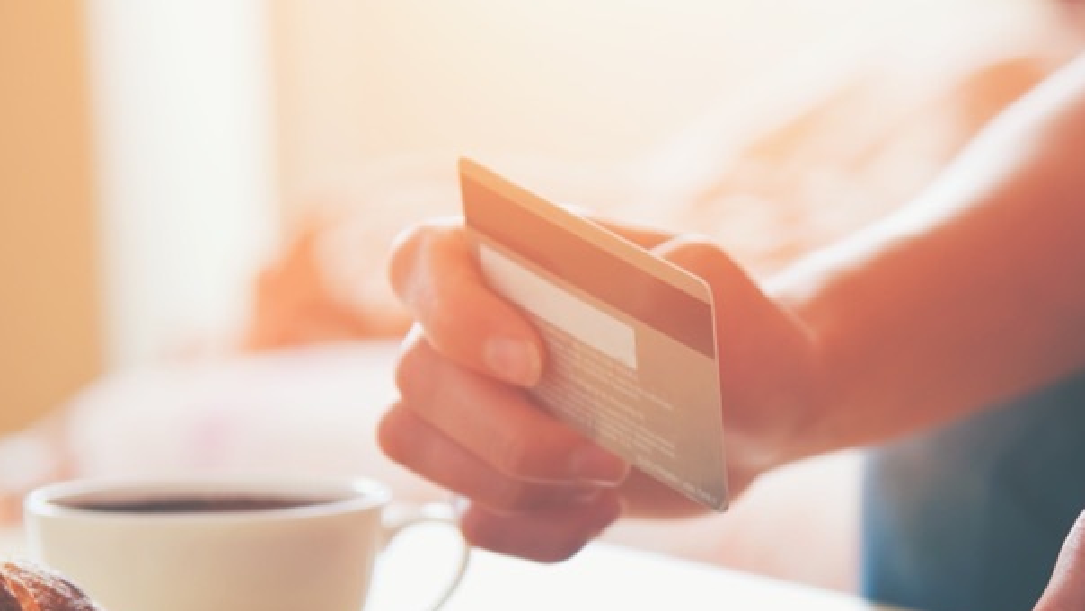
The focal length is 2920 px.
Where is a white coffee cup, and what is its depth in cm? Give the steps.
Position in the image: (236, 577)
Edge pixels: (29, 549), (444, 599)
Size in the image = sqrt((444 - 29)^2 + (599 - 549)^2) = 418 px
Physical size: about 10.0 cm
Distance from the camera = focal length * physical size / size in the image = 2920 * 10.0 / 418 = 69.9 cm
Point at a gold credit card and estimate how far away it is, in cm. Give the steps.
Position in the image: (608, 333)
Edge pixels: (469, 159), (726, 502)
Size in the image = sqrt((726 - 469)^2 + (502 - 159)^2) = 429 px
Physical size: about 9.5 cm
Distance from the camera = focal length * physical size / size in the image = 2920 * 9.5 / 429 = 64.7 cm
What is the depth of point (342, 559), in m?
0.706
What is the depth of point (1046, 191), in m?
0.897
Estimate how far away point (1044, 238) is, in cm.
89.4
